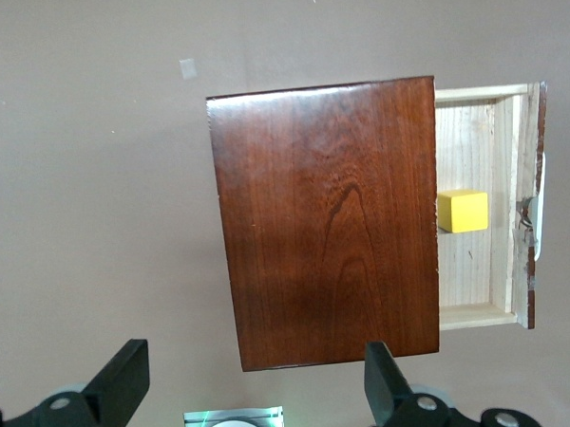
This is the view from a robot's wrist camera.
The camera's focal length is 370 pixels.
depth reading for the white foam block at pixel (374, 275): not found
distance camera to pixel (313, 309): 458 mm
